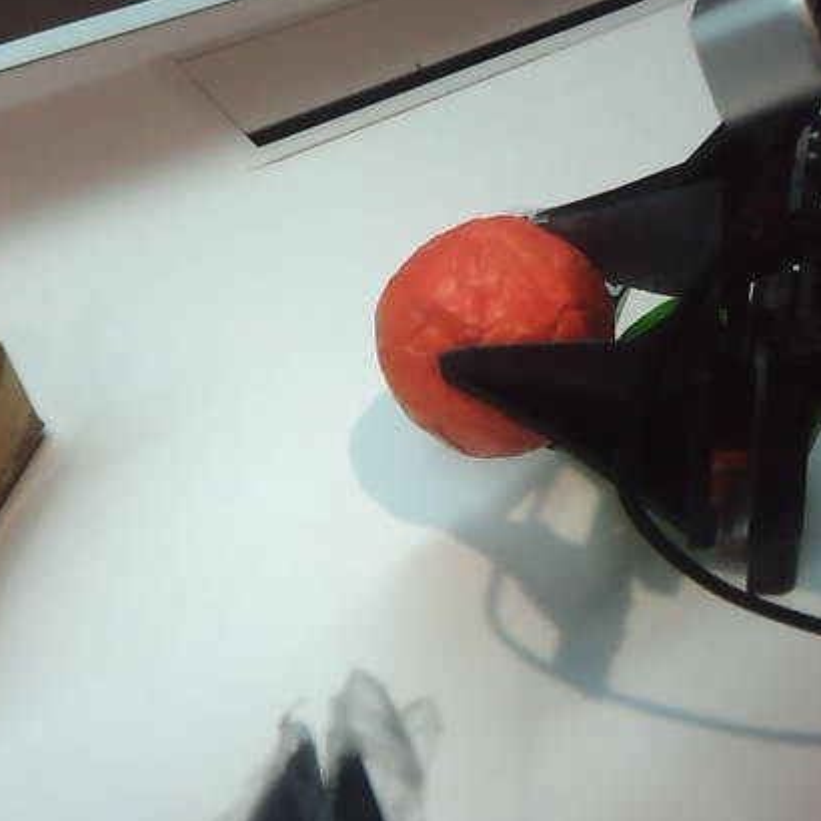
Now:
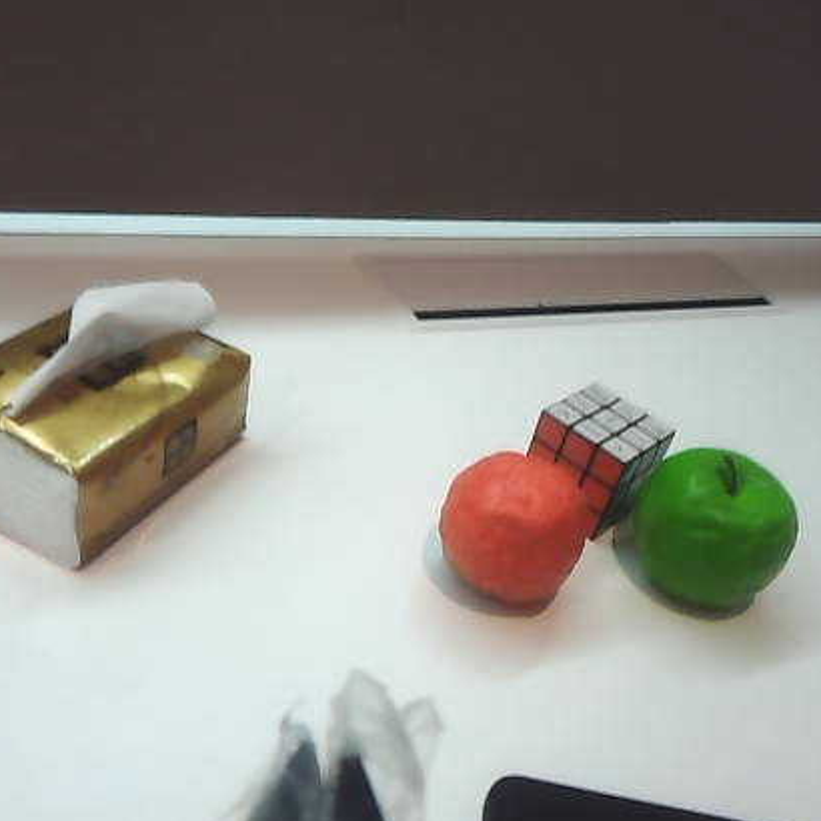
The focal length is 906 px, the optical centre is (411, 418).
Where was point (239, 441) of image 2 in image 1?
[41, 444]
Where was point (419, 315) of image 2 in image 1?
[255, 138]
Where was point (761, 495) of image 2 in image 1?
hidden
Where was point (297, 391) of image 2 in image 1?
[109, 326]
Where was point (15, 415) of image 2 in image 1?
out of view
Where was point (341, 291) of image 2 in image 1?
[141, 128]
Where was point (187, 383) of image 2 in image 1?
out of view
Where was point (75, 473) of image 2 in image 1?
out of view
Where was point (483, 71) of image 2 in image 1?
out of view
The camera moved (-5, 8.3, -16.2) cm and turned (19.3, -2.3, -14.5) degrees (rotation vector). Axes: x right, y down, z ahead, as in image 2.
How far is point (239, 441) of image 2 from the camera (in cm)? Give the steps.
In image 1: (41, 444)
Lens distortion: small
With the camera's turn undone = (41, 444) rotated by (-19.3, 2.3, 14.5) degrees = (31, 662)
Shift in y = 662 - 441 = 221 px
Pixels from centre = 662 - 418 = 244 px
Depth = (focal length · move down - pixels from centre · move ahead) / shift = (906 · 8.3 - 244 · (-16.2)) / 221 = (7519.8 - (-3952.8)) / 221 = 11472.6 / 221 = 51.9 cm
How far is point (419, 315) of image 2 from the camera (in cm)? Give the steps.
In image 1: (255, 138)
Lens distortion: small
With the camera's turn undone = (255, 138) rotated by (-19.3, 2.3, 14.5) degrees = (332, 425)
Shift in y = 425 - 315 = 110 px
Pixels from centre = 425 - 418 = 7 px
Depth = (focal length · move down - pixels from centre · move ahead) / shift = (906 · 8.3 - 7 · (-16.2)) / 110 = (7519.8 - (-113.4)) / 110 = 7633.2 / 110 = 69.4 cm
